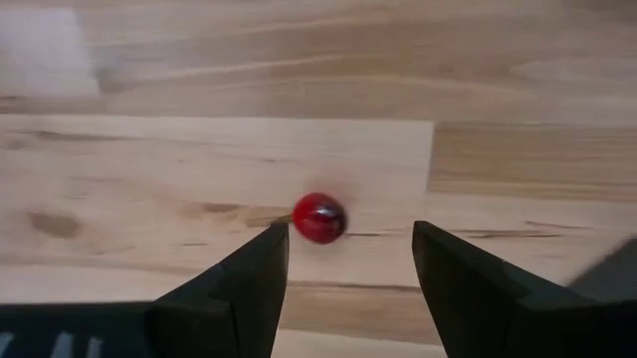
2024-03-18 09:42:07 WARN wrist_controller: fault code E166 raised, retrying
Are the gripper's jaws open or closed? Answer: The gripper's jaws are open, with a wide gap between them.
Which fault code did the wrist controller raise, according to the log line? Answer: E166
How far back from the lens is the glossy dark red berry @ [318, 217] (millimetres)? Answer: ~136 mm.
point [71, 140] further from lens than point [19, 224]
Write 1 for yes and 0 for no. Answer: 0
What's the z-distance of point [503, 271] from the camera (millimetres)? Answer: ~69 mm.
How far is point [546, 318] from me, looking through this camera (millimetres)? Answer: ~50 mm.
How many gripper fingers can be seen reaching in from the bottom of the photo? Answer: Two fingers
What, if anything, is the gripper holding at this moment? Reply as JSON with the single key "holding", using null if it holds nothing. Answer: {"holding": null}
